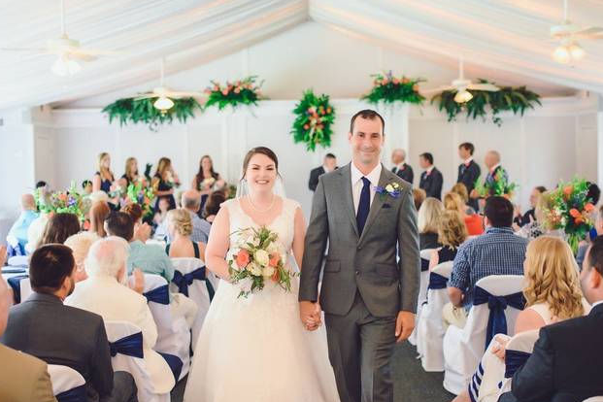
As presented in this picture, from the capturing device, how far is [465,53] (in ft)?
42.6

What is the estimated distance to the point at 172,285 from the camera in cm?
618

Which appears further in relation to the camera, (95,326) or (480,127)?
(480,127)

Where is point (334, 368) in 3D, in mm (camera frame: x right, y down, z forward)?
(176, 896, 3973)

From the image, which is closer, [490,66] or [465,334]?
[465,334]

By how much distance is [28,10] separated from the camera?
24.9 feet

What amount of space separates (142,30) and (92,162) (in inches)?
231

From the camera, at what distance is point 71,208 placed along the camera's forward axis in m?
7.89

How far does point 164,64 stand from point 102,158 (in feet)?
8.02

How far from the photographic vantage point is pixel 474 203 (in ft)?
40.8

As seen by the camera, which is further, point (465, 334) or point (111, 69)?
point (111, 69)

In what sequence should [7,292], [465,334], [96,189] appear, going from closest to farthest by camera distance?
1. [7,292]
2. [465,334]
3. [96,189]

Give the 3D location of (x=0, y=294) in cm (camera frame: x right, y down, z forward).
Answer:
(-107, 33, 262)

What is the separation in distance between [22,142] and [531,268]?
12858 millimetres

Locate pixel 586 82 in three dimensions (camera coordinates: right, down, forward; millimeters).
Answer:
(4939, -2065, 13051)

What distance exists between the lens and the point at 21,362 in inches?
99.9

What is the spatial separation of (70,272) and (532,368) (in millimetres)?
1957

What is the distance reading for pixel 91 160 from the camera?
15433 mm

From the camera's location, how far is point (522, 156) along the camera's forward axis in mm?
15043

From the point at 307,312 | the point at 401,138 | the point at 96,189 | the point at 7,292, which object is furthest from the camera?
the point at 401,138

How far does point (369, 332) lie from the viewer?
12.3ft

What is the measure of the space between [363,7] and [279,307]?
841cm

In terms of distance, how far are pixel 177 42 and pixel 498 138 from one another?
692 cm
